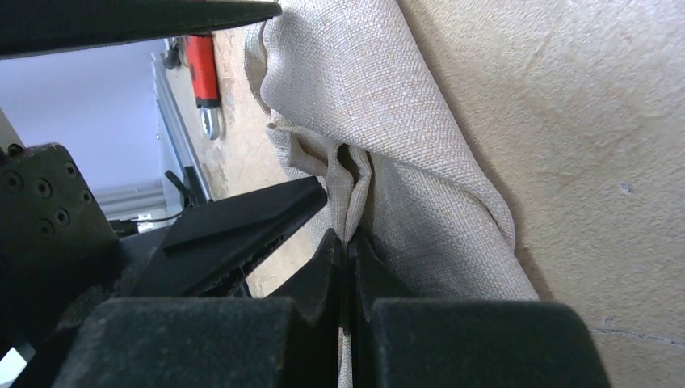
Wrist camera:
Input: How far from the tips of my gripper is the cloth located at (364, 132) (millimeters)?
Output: 61
